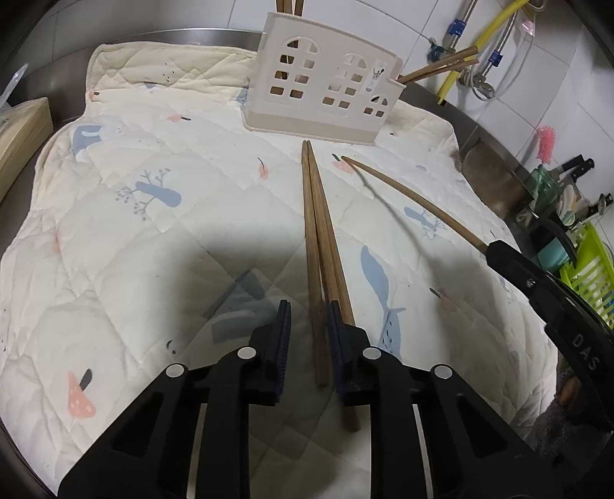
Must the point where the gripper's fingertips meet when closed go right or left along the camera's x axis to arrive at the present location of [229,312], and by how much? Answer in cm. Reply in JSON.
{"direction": "left", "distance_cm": 4.4}

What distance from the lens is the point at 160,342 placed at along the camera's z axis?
98mm

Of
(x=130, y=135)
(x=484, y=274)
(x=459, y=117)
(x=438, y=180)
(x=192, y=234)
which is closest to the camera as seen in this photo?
(x=192, y=234)

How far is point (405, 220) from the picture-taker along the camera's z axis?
0.23m

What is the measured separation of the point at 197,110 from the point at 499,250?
33.9cm

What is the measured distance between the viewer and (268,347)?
84mm

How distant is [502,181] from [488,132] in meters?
0.29

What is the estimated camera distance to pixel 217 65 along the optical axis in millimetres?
234

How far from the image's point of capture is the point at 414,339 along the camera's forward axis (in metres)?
0.15

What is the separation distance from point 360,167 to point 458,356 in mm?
218

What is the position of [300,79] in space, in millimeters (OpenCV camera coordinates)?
(-9, -181, 208)

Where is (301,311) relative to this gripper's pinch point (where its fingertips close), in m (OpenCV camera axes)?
(-0.004, 0.003, 0.006)

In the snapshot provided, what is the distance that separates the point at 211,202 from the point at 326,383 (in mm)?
145

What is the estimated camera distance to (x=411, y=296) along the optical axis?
16.9 centimetres

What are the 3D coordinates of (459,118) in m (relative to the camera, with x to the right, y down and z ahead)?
(0.379, -0.326, 0.441)

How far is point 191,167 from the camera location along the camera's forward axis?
17.9 cm

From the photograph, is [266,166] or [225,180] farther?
[266,166]

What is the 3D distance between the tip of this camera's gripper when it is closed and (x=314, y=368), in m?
0.03

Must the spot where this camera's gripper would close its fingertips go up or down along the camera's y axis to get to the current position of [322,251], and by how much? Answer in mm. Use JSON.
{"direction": "up", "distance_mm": 32}

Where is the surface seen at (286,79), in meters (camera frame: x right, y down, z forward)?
(-0.024, -0.179, 0.205)

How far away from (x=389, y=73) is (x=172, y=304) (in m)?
0.32

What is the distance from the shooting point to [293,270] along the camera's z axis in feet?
0.50

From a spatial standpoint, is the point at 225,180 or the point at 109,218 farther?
the point at 225,180

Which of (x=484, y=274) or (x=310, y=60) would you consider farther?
(x=484, y=274)

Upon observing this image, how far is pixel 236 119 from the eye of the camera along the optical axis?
0.824 feet

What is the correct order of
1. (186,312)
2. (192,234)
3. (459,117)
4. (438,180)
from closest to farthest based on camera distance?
(186,312), (192,234), (438,180), (459,117)

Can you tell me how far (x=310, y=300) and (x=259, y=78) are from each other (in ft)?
0.74
